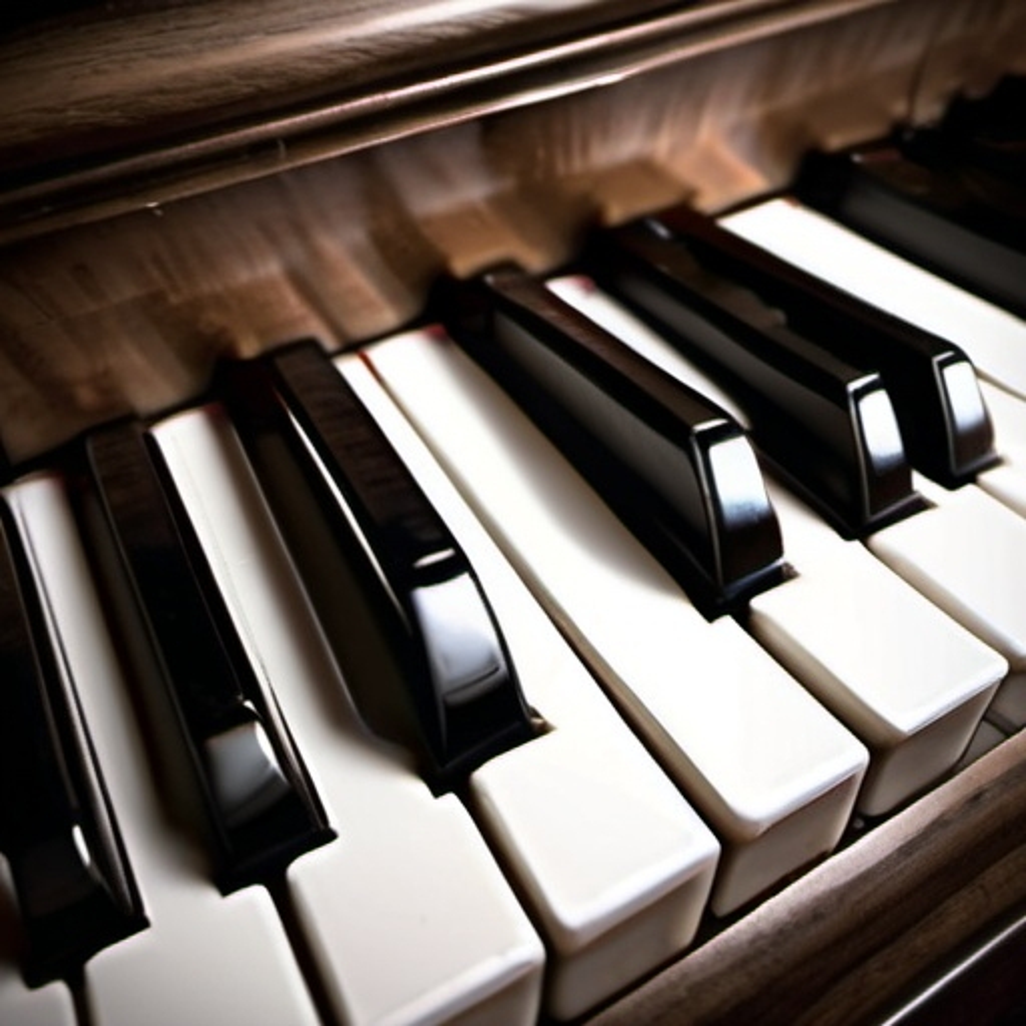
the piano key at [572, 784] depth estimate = 27 centimetres
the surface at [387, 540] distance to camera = 29 centimetres
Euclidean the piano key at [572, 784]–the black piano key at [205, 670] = 7 centimetres
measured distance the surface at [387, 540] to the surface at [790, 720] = 8 centimetres
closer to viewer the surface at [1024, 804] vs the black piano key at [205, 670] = The black piano key at [205, 670]
